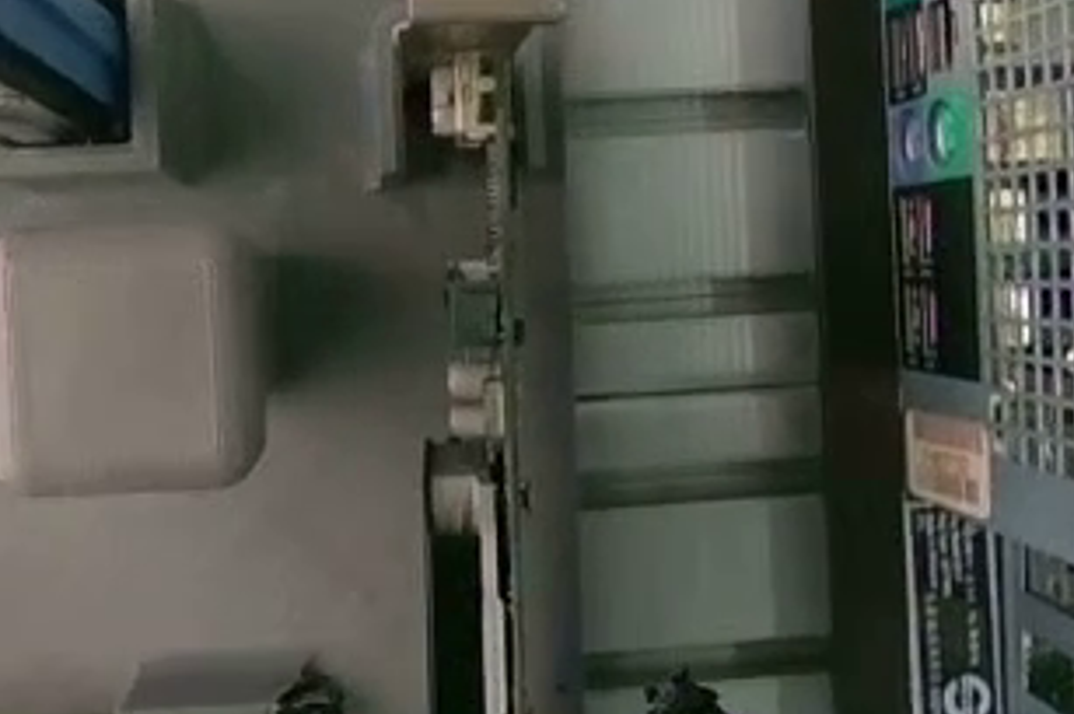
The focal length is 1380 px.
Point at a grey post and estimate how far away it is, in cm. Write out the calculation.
Pixel: (127, 358)
Endpoints: (118, 230), (128, 492)
Size in pixels = √((128 - 118)² + (492 - 230)²) = 262 px
Actual size ≈ 2.8 cm
Depth = focal length × actual size / size in pixels = 1380 × 2.8 / 262 = 14.7 cm
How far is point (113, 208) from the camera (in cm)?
28.6
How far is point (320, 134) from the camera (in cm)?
28.8
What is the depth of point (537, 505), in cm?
29.1
